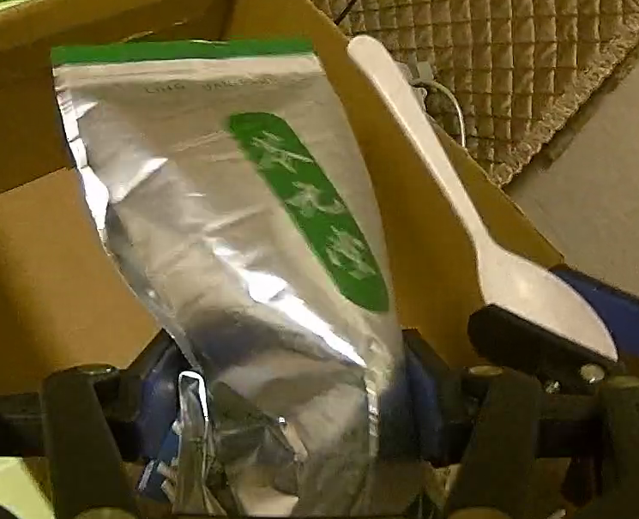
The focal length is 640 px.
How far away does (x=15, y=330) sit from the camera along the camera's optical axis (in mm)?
303

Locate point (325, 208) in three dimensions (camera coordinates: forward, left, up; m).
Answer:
(0.139, -0.001, 0.011)

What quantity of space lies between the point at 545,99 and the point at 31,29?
0.567 m

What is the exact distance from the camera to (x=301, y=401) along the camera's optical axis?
0.401ft

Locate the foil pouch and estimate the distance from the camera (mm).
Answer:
[248, 221], 131 mm

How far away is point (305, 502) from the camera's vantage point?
0.120 metres

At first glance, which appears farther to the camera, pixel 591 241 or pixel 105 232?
pixel 591 241

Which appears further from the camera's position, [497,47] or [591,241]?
[591,241]

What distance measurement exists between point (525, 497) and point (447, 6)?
2.433ft

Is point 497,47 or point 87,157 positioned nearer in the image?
point 87,157

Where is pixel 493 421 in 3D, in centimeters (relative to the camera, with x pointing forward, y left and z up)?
(9.0, -2.5, -2.4)

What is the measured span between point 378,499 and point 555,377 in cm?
7.8

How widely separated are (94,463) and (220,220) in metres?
0.066

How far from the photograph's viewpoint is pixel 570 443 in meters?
0.088

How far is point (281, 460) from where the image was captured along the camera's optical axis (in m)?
0.123

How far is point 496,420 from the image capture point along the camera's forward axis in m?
0.090

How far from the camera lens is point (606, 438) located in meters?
0.081

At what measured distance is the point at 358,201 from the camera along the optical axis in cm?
14.9
